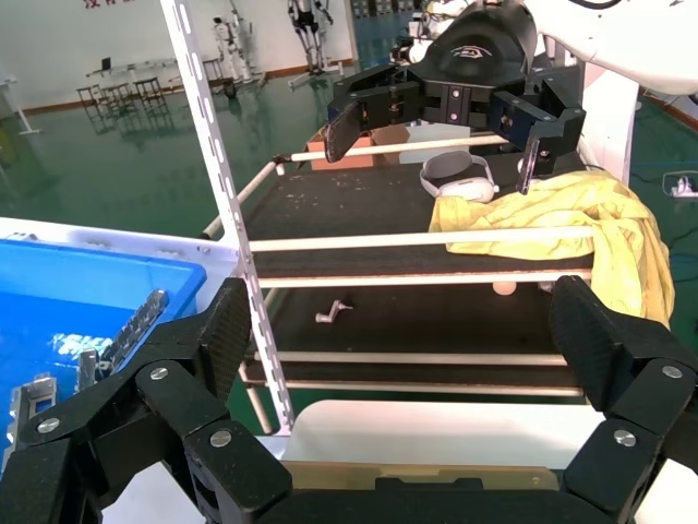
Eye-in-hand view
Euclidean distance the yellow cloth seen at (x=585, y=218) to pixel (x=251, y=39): 18 ft.
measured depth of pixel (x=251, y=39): 19 ft.
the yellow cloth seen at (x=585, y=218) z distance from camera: 3 ft.
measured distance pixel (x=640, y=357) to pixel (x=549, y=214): 4 ft.
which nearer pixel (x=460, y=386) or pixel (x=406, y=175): Pixel (x=460, y=386).
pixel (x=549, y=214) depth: 4 ft.
